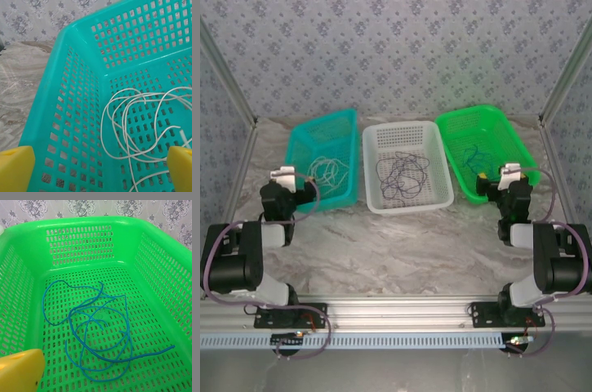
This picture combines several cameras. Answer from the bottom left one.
Prompt: How far should the end effector advance along its axis to be level with the green plastic basket located at x=171, y=280 (mm)? Answer in JSON.
Response: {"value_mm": 153}

Prompt: is it lined up with the green plastic basket located at x=171, y=280 within 50 mm or not
Answer in JSON.
Response: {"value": false}

